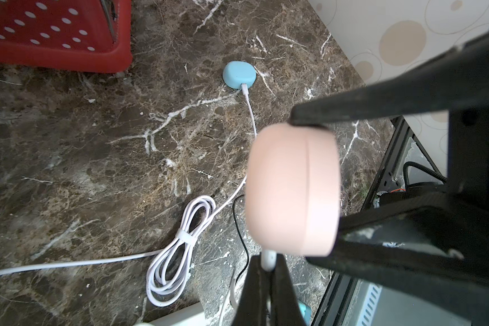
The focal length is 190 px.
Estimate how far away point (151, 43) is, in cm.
29.8
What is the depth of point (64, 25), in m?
0.189
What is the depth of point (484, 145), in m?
0.078
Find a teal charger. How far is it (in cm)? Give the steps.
Position in the image: (239, 71)
Endpoints: (222, 75), (256, 75)
Apparent size = 256 - 222 = 34 px
Actual size ≈ 5.9 cm
Depth = focal length * actual size / apparent size = 190 * 5.9 / 34 = 33.0 cm
